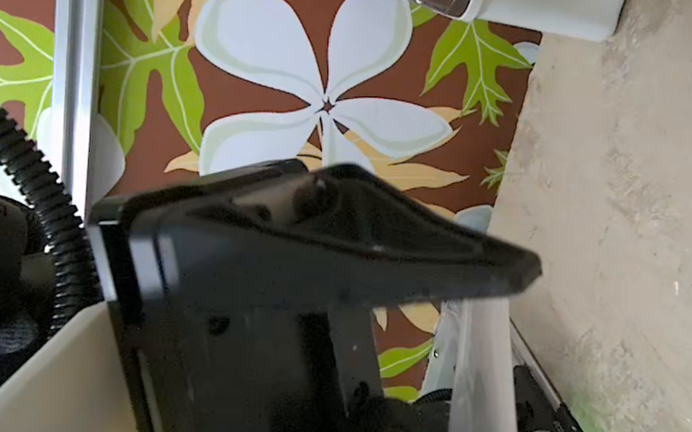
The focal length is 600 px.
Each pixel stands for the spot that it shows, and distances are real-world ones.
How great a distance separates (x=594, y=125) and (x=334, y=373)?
0.369 meters

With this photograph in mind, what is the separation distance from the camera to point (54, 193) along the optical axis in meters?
0.177

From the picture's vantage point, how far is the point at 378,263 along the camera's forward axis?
13.2cm

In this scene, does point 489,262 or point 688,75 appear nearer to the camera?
point 489,262

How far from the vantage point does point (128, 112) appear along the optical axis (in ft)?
1.994

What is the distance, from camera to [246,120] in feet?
2.072

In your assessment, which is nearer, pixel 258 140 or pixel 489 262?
pixel 489 262

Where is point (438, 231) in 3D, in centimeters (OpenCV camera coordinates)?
(2.4, 0.4, 15.2)

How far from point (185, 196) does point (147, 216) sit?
1.3 centimetres

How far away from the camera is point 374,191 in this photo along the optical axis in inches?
6.69

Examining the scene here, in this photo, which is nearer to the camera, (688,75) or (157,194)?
(157,194)

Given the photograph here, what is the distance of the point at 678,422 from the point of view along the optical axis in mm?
350

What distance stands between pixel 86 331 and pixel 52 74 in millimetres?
492

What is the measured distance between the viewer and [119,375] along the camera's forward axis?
0.161m

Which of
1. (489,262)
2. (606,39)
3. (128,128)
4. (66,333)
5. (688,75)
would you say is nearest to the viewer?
(489,262)

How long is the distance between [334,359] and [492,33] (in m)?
0.525

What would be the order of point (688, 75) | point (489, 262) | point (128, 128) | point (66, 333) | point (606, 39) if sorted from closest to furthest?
1. point (489, 262)
2. point (66, 333)
3. point (688, 75)
4. point (606, 39)
5. point (128, 128)

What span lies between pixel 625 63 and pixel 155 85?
0.419 meters

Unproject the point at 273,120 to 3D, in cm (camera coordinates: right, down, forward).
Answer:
(-6.5, -8.9, 63.6)

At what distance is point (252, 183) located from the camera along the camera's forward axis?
184mm

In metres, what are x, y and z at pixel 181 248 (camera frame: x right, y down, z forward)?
(-0.034, 0.007, 0.144)

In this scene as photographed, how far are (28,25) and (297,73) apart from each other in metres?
0.220

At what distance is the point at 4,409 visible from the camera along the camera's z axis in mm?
127
